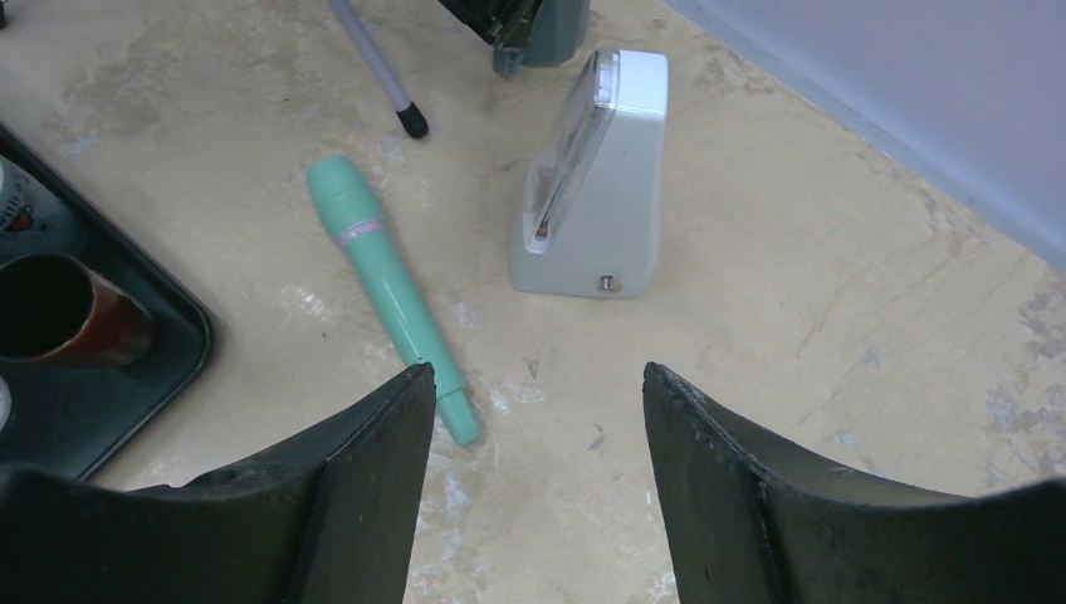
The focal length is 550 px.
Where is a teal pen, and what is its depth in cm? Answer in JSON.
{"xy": [342, 194], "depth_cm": 39.7}
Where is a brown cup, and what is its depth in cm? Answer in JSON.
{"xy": [83, 330], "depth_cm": 31.6}
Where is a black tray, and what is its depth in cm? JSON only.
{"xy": [79, 408], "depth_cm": 38.4}
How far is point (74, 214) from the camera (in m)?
0.40
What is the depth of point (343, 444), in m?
0.09
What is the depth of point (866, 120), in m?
0.50
